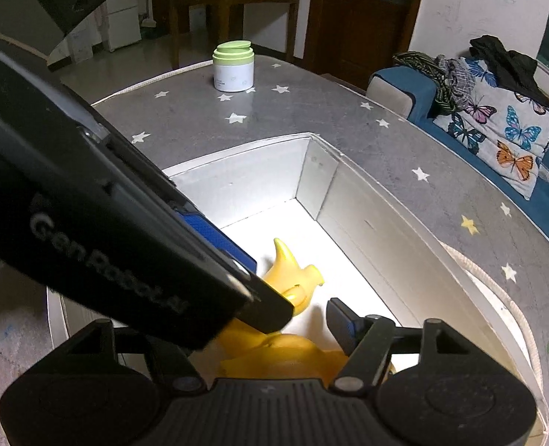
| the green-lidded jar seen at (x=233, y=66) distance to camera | 14 in |
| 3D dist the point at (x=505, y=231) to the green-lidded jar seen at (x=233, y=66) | 17 in |
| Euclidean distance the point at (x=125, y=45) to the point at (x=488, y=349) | 175 in |
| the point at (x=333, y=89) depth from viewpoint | 17 in |
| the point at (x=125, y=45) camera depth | 114 in |
